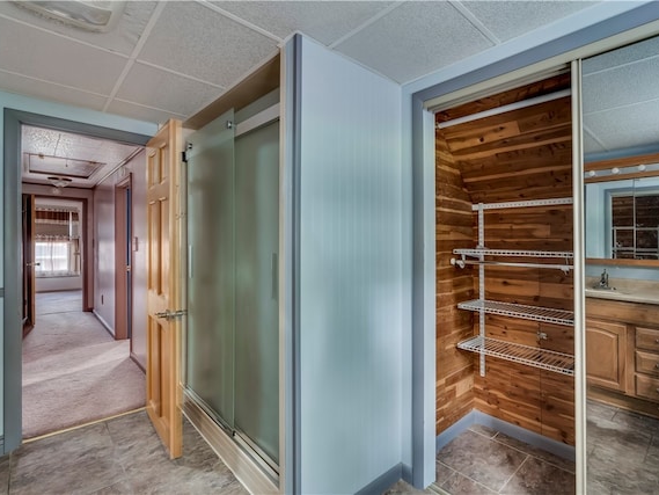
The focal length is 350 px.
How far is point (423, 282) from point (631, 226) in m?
1.00

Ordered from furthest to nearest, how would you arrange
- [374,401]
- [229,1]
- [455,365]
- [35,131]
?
[35,131] → [455,365] → [374,401] → [229,1]

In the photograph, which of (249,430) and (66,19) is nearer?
(66,19)

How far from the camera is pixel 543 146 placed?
2105 mm

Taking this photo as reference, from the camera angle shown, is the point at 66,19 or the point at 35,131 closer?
the point at 66,19

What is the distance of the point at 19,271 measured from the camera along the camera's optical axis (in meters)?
2.46

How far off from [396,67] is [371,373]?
67.1 inches

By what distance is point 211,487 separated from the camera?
206 cm

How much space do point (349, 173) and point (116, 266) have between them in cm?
461

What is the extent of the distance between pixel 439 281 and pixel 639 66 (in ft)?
4.95

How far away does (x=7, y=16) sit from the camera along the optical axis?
155 cm

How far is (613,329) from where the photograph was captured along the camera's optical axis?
159 centimetres

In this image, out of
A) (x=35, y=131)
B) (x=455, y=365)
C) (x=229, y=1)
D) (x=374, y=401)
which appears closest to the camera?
(x=229, y=1)

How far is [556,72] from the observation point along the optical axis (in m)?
1.59

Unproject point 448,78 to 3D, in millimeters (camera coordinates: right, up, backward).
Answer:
(656, 926, -1883)

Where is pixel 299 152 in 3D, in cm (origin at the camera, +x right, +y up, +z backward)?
(-14, 45, -164)

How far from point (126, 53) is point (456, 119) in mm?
1913

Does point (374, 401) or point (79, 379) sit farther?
point (79, 379)

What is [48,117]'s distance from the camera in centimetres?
253

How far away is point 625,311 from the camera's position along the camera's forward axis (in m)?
1.58

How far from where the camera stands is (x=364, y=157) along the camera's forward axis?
1907 mm

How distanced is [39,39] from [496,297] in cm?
317

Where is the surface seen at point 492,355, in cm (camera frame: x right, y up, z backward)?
(115, -75, -240)
